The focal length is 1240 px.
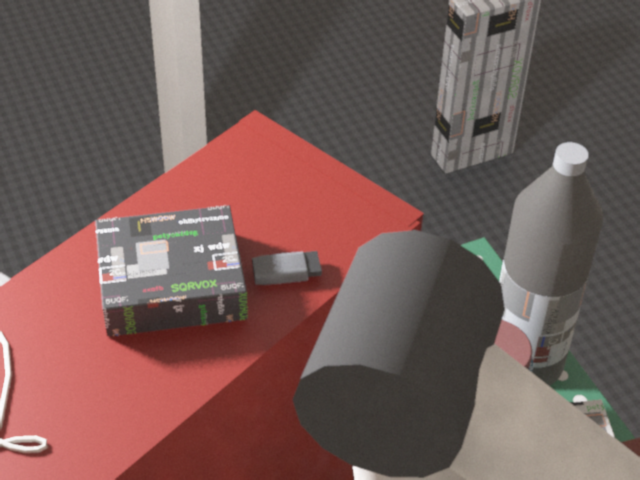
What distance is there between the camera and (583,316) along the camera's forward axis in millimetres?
2666

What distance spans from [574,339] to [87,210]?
1134 millimetres

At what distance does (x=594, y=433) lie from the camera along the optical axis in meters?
0.612

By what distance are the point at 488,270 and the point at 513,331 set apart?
639 millimetres

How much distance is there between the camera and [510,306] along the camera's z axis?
1.290m

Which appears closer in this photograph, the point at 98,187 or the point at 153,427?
the point at 153,427

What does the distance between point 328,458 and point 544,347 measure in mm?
447

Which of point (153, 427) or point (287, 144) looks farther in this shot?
point (287, 144)

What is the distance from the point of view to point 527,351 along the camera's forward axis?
1.211 metres

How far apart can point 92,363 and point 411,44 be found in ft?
8.741

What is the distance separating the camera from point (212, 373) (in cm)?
74.8

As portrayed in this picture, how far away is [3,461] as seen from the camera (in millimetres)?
701

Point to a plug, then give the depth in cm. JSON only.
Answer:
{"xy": [286, 267], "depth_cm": 79.6}

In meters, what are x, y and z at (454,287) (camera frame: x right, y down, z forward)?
(0.063, 0.022, 0.583)

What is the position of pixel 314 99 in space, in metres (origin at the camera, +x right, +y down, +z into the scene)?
(-0.014, -0.357, 3.150)

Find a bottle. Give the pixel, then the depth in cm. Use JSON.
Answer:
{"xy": [551, 258], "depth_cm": 121.2}

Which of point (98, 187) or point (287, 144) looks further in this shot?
point (98, 187)

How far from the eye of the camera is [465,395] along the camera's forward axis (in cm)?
56.1

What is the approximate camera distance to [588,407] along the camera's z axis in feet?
4.147
